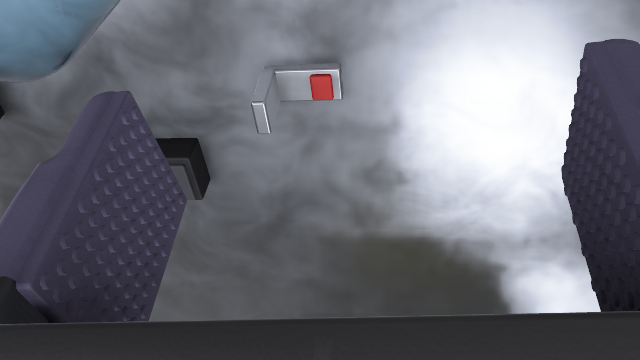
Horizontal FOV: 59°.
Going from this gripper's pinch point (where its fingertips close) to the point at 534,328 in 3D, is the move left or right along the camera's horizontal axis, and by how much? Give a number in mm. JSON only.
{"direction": "right", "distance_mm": 16}

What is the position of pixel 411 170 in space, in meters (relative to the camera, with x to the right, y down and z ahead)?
(0.071, -0.007, 0.434)

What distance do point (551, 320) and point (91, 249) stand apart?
82 mm

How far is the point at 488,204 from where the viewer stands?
44.9cm

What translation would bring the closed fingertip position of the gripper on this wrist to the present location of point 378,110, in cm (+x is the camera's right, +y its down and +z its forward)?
(3.4, -3.9, 26.9)

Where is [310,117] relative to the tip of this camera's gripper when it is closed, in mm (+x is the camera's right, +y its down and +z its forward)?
(-15, -35, 280)

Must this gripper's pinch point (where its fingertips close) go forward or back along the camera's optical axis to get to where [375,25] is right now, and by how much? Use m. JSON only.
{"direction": "forward", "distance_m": 0.225}

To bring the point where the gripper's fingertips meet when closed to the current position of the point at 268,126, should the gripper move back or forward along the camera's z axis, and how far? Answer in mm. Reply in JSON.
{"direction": "forward", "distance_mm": 233}

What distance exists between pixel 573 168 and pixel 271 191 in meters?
0.358

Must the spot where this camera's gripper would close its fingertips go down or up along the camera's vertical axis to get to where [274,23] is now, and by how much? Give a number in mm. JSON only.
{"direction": "up", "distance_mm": 90}

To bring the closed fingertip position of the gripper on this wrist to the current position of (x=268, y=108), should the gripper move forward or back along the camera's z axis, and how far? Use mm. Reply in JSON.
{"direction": "forward", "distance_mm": 228}

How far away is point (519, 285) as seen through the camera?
1.682 feet

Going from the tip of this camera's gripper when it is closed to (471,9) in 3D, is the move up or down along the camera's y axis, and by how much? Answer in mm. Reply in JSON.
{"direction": "up", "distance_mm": 93}

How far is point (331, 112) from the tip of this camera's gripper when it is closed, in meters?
0.277

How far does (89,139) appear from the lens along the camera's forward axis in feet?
0.379

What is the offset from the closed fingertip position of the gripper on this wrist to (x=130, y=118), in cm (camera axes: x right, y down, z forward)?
(-4.9, -0.3, -0.7)

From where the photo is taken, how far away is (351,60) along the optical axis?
0.375 m

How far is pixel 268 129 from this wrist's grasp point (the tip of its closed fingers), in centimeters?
23.9

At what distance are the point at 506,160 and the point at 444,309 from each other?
0.194 meters

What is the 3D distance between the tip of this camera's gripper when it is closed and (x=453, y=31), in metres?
0.249
